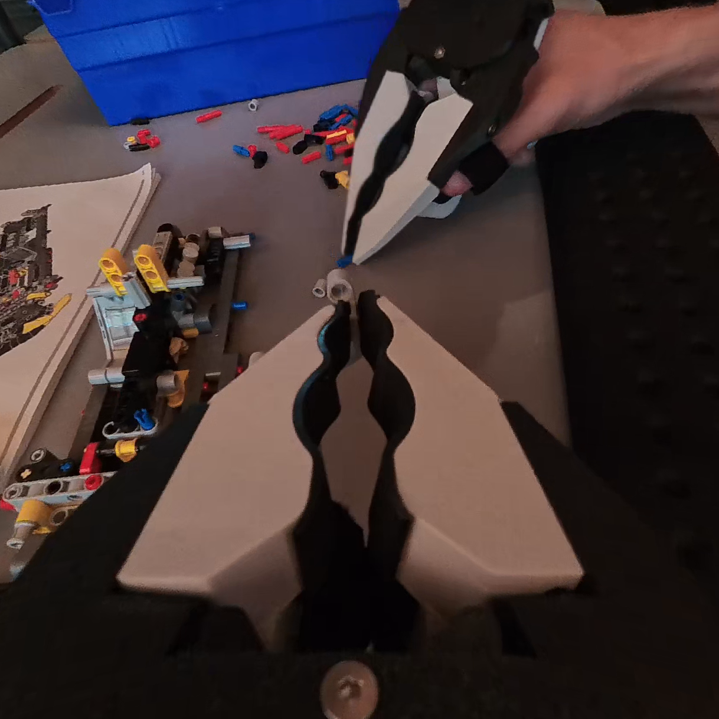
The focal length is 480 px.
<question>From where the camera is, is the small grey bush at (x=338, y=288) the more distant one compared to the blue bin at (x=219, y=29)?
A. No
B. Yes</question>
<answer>A.</answer>
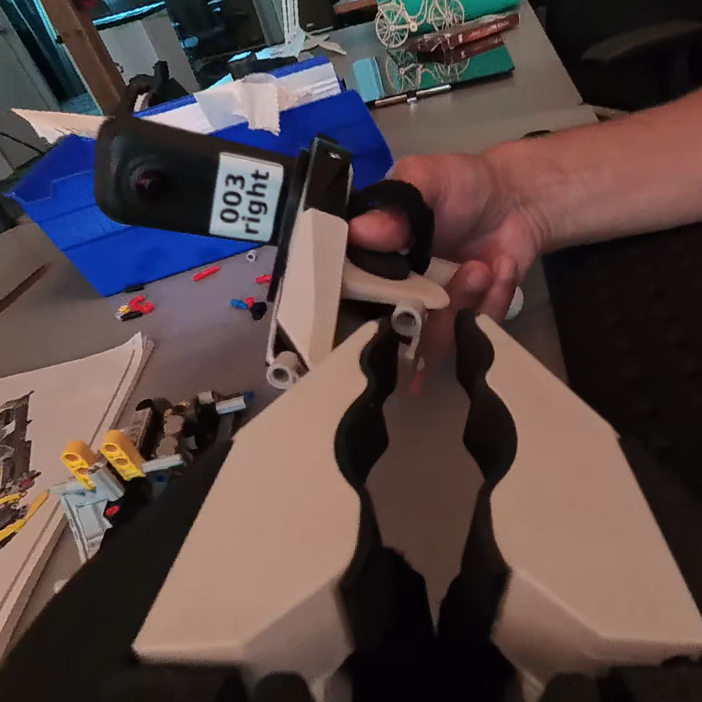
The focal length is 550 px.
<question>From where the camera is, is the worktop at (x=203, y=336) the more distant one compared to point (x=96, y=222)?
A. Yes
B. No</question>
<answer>B.</answer>
